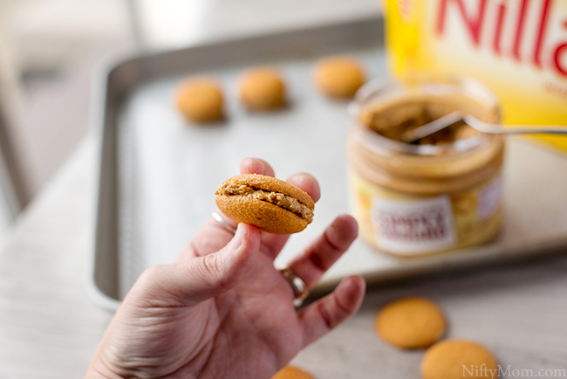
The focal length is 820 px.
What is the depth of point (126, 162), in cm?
60.7
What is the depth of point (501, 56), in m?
0.52
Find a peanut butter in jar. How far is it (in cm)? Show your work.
Location: (424, 168)
Endpoints: (413, 81), (436, 252)
Span in the image = sqrt((436 - 413)^2 + (252 - 81)^2) = 173 px
Real span ≈ 9.4 cm
Distance = focal length * real span / span in the image = 820 * 9.4 / 173 = 44.6 cm
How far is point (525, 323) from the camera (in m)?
0.43
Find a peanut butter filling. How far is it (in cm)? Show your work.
Location: (269, 198)
Endpoints: (217, 189), (312, 211)
Span in the image = sqrt((312 - 217)^2 + (211 - 189)^2) = 98 px
Real span ≈ 3.9 cm
Distance = focal length * real span / span in the image = 820 * 3.9 / 98 = 32.6 cm
